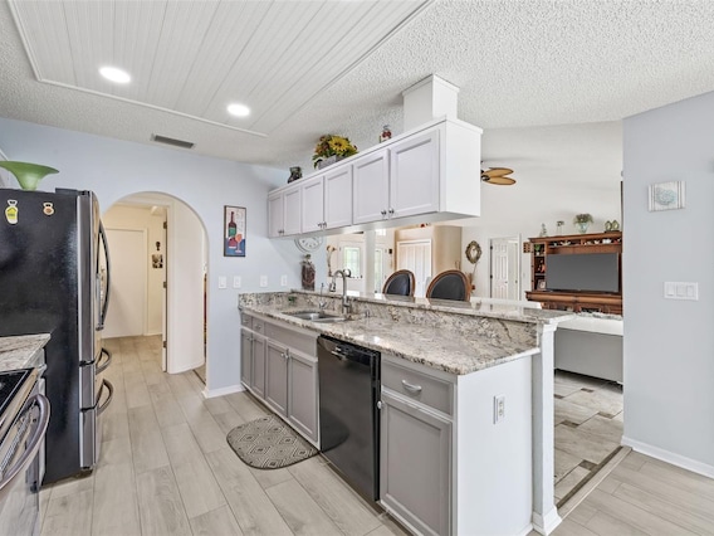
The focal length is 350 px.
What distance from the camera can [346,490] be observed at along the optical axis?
209cm

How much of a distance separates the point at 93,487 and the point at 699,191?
4.27 meters

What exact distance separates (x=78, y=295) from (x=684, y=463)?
4.08m

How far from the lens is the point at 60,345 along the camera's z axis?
2.14 metres

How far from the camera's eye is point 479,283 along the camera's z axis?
29.3 feet

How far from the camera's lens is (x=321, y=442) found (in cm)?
240

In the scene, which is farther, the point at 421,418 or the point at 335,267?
the point at 335,267

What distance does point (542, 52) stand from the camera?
1.84 meters

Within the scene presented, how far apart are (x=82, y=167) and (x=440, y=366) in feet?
11.2

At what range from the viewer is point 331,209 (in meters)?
3.06

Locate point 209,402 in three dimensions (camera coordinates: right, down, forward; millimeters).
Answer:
(-1472, 1334, 3505)

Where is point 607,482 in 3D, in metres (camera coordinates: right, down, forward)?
(1.56, 1.33, 2.17)

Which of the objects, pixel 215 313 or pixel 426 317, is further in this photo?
pixel 215 313

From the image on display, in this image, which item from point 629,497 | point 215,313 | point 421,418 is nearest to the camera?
point 421,418

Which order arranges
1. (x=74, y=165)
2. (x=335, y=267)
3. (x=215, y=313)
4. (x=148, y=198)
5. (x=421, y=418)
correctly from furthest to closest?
(x=335, y=267) > (x=148, y=198) > (x=215, y=313) > (x=74, y=165) > (x=421, y=418)

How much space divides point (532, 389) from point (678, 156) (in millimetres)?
1975

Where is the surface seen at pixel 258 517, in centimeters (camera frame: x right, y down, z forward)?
(-53, 133, 188)

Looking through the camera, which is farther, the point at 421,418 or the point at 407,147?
the point at 407,147

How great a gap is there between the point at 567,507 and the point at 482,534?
0.73m

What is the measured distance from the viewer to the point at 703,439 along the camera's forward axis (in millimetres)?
2263

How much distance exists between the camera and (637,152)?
8.45 ft

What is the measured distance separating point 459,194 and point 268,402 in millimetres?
2416

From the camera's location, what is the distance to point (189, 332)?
179 inches
